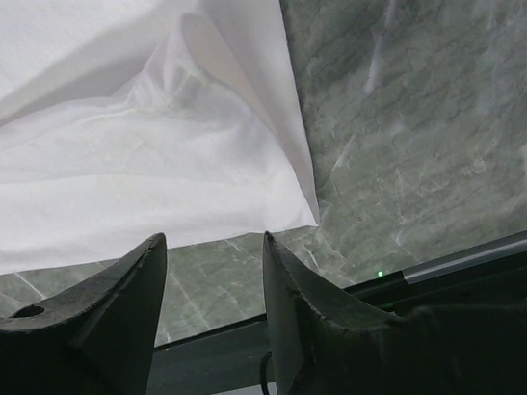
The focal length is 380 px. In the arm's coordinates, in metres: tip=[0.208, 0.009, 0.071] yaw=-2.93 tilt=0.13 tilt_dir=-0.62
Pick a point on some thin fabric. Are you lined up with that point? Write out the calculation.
Thin fabric: pixel (99, 108)
Where the gripper would land: (225, 160)
Gap right in the image ≈ -0.055 m
Gap up in the image ≈ 0.030 m
Image right, in the arm's axes = (cos(yaw), sin(yaw)) = (cos(-2.93), sin(-2.93)) = (-0.978, -0.210)
Image up, in the arm's axes = (-sin(yaw), cos(yaw)) = (0.210, -0.978)
Move = gap right * image right + gap up * image up = -0.055 * (-0.978, -0.210) + 0.030 * (0.210, -0.978) = (0.060, -0.018) m
New position = tip + move = (0.208, 0.009) + (0.060, -0.018) = (0.268, -0.009) m
Distance to move = sqrt(0.060^2 + (-0.018)^2) = 0.063 m
Lined up (within 0.02 m)? 0.063 >= 0.02, so no
